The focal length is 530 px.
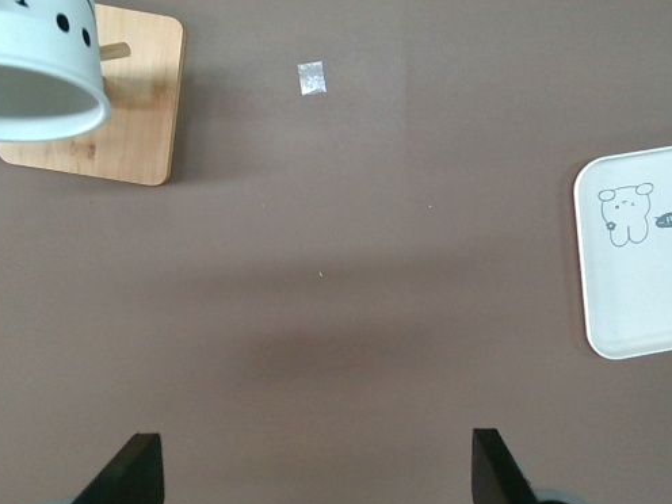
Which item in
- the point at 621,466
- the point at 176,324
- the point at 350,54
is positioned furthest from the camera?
the point at 621,466

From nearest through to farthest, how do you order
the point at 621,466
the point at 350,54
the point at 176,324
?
1. the point at 350,54
2. the point at 176,324
3. the point at 621,466

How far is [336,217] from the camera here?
1.753ft

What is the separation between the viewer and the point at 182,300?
1.790 ft

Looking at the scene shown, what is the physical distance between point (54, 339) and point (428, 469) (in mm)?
423

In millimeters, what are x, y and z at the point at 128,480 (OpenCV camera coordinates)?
(-50, 55, 129)

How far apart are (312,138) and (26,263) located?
1.032 feet

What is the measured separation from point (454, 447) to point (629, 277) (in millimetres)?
265

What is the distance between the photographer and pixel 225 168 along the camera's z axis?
20.64 inches

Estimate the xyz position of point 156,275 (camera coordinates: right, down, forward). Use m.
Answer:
(-0.182, 0.024, 0.541)

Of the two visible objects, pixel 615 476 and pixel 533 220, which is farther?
pixel 615 476

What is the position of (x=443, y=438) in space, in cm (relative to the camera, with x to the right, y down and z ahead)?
(11.9, 20.5, 57.7)

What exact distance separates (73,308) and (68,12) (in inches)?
14.58

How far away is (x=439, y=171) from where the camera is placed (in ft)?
1.733

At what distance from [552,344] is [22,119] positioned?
0.518m

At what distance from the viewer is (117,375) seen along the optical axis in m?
0.558

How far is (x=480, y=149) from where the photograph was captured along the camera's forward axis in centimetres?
52.5

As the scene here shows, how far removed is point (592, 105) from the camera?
520 mm

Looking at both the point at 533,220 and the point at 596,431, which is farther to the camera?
the point at 596,431

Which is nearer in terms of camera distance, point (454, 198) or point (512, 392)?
point (454, 198)

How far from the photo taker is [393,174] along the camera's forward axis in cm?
52.8

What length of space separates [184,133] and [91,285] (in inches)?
7.18

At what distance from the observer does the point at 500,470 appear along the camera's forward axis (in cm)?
12.4
